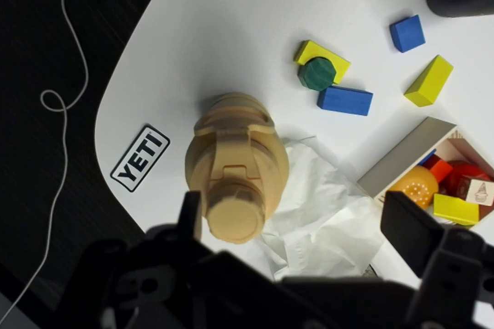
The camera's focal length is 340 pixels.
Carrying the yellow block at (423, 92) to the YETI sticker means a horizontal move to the left in the frame.
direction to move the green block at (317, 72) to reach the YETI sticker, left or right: left
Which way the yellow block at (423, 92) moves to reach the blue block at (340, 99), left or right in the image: left.
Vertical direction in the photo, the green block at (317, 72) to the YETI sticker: down.
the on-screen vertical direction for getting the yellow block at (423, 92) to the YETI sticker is down
